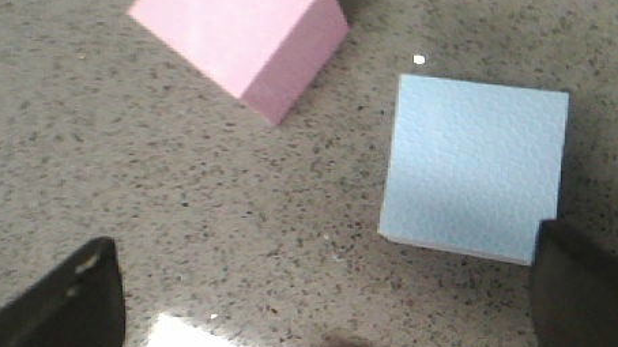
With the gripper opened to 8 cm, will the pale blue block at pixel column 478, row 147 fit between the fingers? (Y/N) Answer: Y
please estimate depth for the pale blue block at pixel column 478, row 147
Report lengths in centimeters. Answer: ~23.6 cm
